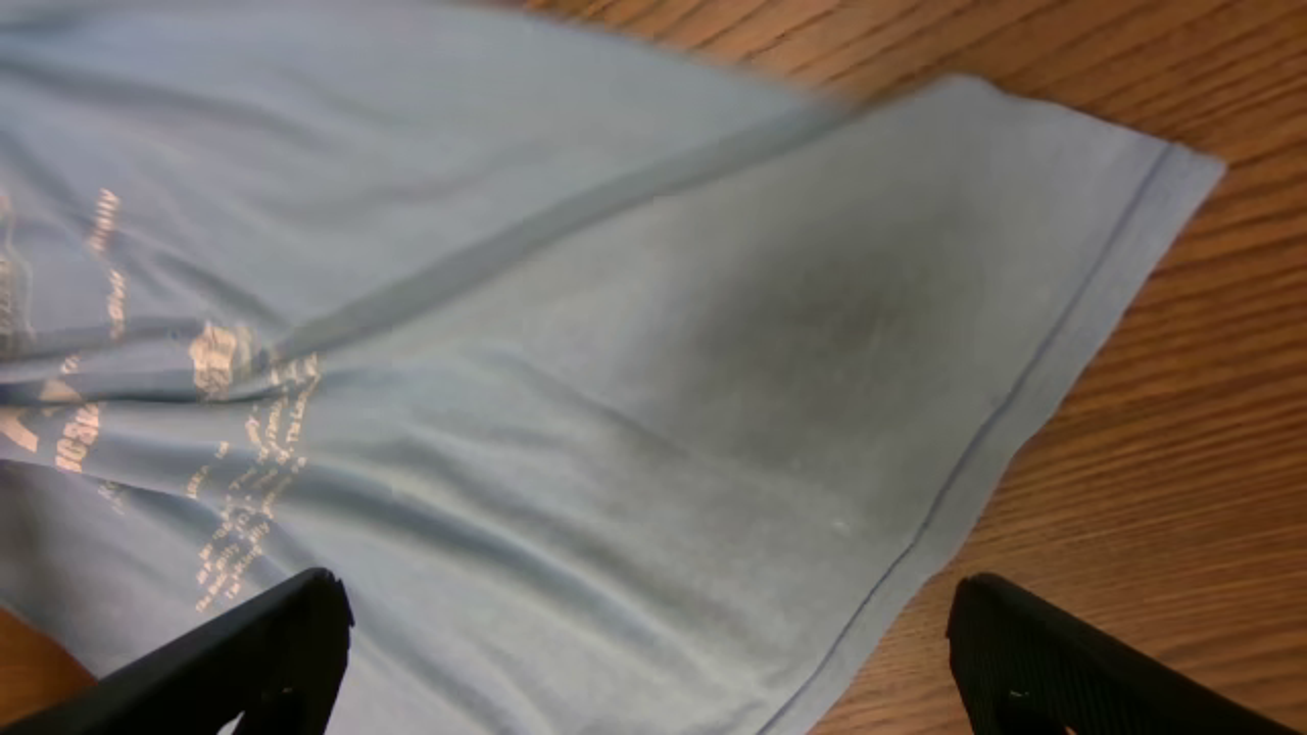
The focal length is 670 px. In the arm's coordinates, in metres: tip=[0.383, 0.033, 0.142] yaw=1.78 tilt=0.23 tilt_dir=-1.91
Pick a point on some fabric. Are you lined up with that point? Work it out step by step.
Fabric: at (574, 335)
Where the gripper would land: (734, 337)
Error right in the image ≈ -0.059 m
Error up in the image ≈ -0.003 m
Image right, in the arm's axes = (cos(yaw), sin(yaw)) = (cos(1.78), sin(1.78)) = (-0.208, 0.978)
Image up, in the arm's axes = (-sin(yaw), cos(yaw)) = (-0.978, -0.208)
Move = error right * image right + error up * image up = -0.059 * (-0.208, 0.978) + (-0.003) * (-0.978, -0.208) = (0.015, -0.057) m
New position = tip + move = (0.383, 0.033) + (0.015, -0.057) = (0.398, -0.024) m
Length of the move = sqrt(0.015^2 + (-0.057)^2) = 0.059 m
Lined up (within 0.02 m)? 0.059 >= 0.02, so no
